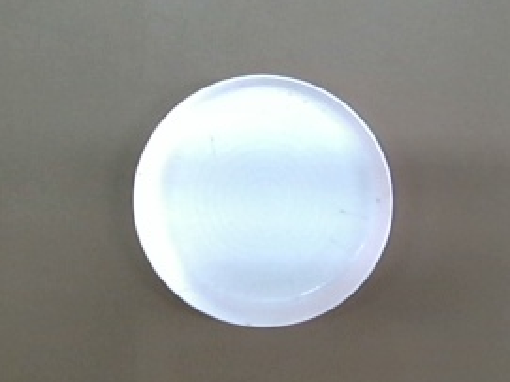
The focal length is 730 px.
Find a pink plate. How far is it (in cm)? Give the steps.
Location: (262, 202)
Endpoints: (132, 202), (392, 202)
Size in the image = 392 - 132 = 260 px
Physical size ≈ 18.7 cm
Distance = focal length · physical size / size in the image = 730 · 18.7 / 260 = 52.5 cm
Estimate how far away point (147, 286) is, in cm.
55.4
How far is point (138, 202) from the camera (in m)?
0.520
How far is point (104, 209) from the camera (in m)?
0.539
